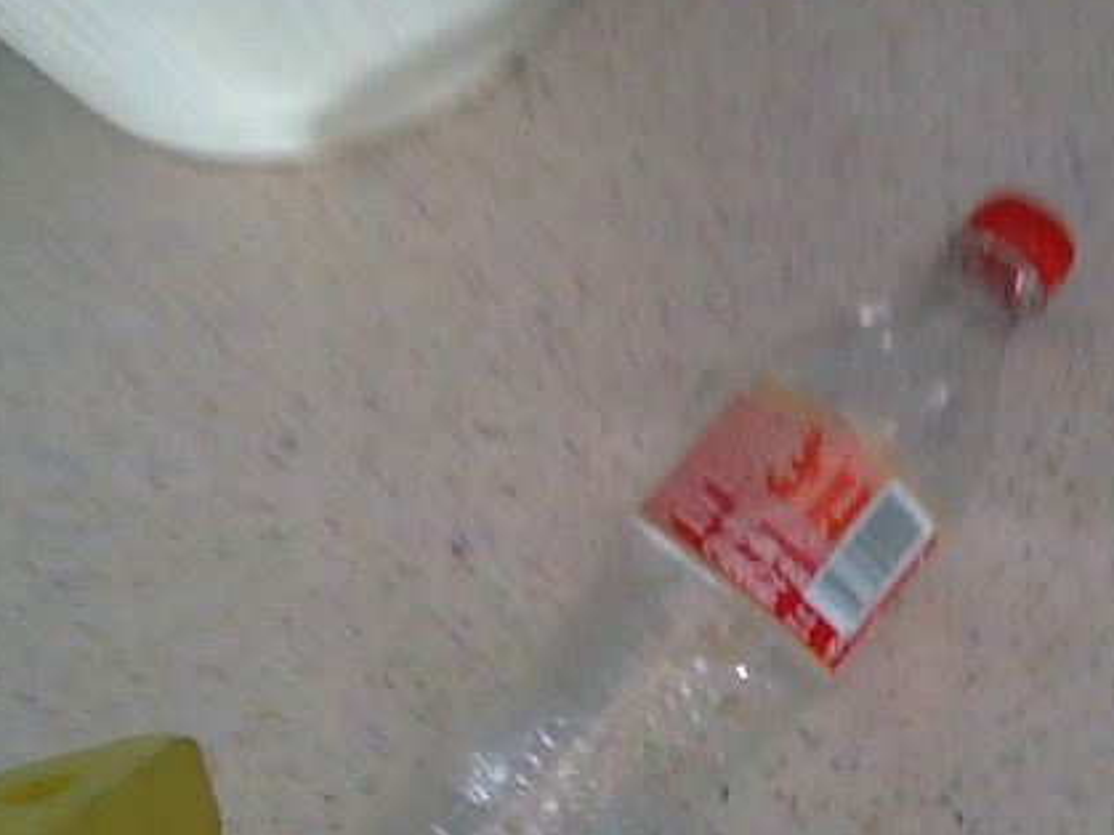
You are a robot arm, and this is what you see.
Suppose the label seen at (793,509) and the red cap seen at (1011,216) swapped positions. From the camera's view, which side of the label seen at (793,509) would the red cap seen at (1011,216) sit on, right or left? left
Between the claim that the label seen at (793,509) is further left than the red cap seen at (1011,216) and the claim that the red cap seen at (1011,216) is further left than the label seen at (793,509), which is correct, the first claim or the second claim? the first claim
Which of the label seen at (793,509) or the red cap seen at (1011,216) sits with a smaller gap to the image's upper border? the red cap
